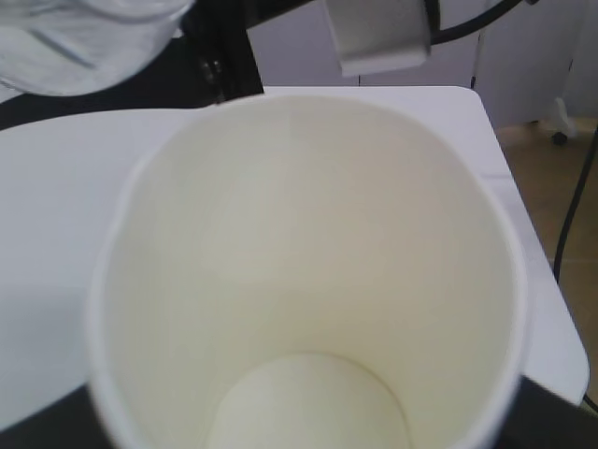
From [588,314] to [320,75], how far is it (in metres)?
1.082

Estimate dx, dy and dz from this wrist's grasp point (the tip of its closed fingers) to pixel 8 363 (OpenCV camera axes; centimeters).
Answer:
(-17.6, 5.6, 15.7)

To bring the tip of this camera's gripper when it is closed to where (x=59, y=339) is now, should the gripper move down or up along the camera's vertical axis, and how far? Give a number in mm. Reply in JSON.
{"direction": "down", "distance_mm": 45}

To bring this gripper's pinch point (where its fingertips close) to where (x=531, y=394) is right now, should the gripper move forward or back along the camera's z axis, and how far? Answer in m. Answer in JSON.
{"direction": "back", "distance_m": 0.044}

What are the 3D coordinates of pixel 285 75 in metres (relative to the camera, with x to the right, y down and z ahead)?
(-0.046, -0.455, 1.565)

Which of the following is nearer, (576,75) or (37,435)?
(37,435)

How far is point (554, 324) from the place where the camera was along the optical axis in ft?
0.923

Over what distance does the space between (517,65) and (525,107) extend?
20.6cm

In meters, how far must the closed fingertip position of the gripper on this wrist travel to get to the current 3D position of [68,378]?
0.207

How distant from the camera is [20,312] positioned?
308 millimetres

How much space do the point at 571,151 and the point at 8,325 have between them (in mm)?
2052

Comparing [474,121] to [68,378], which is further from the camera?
[474,121]

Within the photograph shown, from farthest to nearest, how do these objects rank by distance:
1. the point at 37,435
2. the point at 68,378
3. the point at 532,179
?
the point at 532,179 > the point at 68,378 > the point at 37,435

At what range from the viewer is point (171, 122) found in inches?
20.88

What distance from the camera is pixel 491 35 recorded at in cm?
158.2

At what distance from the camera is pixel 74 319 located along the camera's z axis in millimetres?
301

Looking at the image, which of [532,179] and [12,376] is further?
[532,179]

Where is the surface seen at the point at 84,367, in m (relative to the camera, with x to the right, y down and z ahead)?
(-0.125, 0.092, 0.270)

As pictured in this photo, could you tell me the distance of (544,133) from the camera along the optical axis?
1.994 m

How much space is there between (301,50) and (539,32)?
83.9 cm

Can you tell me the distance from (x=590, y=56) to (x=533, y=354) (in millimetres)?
1884

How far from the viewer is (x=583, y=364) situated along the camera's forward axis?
259mm

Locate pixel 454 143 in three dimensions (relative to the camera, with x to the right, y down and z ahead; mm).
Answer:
(153, -65, 455)

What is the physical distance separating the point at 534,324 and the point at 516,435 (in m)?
0.251

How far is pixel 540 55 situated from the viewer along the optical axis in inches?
65.88

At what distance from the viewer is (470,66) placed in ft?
5.330

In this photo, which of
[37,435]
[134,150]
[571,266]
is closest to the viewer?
[37,435]
